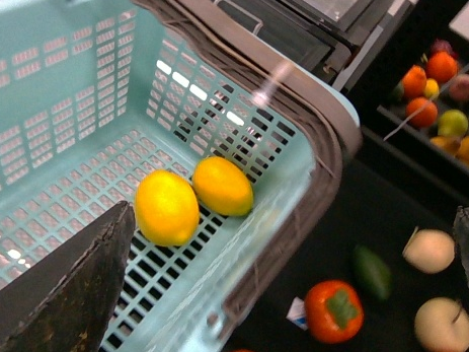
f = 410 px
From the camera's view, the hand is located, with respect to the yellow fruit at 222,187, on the right.
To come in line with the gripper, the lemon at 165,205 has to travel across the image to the right.
